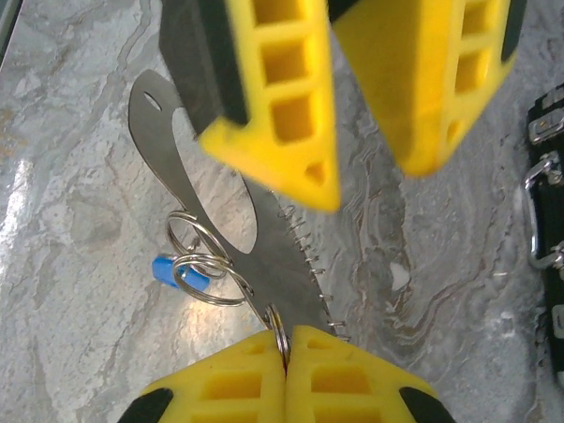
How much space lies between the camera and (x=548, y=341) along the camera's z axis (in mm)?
313

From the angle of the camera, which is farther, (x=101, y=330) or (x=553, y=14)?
(x=553, y=14)

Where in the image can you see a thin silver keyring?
[279, 324]

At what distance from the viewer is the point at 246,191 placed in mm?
265

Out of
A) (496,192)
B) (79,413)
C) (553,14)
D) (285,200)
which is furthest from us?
(553,14)

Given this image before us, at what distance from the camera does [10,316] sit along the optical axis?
0.19 metres

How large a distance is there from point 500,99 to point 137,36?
384 millimetres

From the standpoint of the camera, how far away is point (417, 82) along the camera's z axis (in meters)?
0.10

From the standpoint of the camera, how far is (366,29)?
11.2 cm

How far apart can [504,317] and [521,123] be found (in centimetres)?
23.1

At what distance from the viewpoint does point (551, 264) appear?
0.31 metres

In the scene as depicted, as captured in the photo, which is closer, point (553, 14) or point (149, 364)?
point (149, 364)

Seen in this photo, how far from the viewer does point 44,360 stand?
19.1 cm

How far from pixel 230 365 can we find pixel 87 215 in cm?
18.6

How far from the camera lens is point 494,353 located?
11.46 inches

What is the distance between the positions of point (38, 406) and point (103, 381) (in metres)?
0.03

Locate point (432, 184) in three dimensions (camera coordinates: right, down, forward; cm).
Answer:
(13.6, -2.4, 33.0)

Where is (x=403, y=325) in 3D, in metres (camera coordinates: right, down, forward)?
(0.090, 0.085, 0.271)
